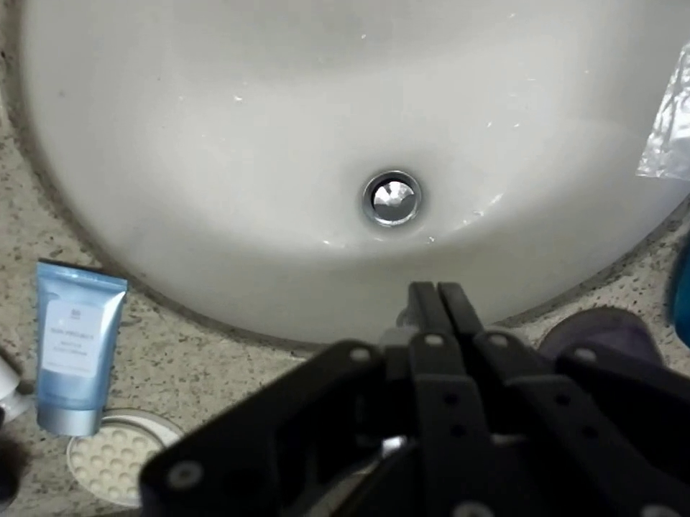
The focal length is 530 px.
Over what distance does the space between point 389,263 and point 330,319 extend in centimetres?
5.7

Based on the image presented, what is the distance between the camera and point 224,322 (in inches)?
14.24

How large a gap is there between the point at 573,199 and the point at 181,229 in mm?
258

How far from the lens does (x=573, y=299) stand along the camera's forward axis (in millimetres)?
350

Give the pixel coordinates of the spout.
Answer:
[402,317]

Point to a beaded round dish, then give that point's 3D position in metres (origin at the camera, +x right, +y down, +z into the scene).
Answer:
(111, 460), at (-0.170, 0.147, 0.382)

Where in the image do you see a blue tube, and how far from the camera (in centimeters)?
[78,345], 32.9 centimeters

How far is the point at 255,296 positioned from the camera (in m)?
0.368

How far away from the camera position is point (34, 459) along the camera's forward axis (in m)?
0.396

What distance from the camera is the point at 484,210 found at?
1.168 ft

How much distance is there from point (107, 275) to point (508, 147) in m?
0.262

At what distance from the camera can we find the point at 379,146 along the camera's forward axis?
334 millimetres

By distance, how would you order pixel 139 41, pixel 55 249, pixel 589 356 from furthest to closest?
pixel 55 249 → pixel 139 41 → pixel 589 356

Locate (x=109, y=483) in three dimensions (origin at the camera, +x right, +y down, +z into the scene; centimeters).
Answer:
(-17.6, 16.8, 39.2)

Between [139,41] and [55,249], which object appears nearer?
[139,41]

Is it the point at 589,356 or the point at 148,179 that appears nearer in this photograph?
the point at 589,356

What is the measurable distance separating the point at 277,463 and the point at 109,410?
33.1 cm

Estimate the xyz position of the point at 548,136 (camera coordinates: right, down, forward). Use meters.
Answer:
(0.126, -0.075, 0.327)

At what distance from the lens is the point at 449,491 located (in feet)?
0.241

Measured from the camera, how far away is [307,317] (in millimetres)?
372
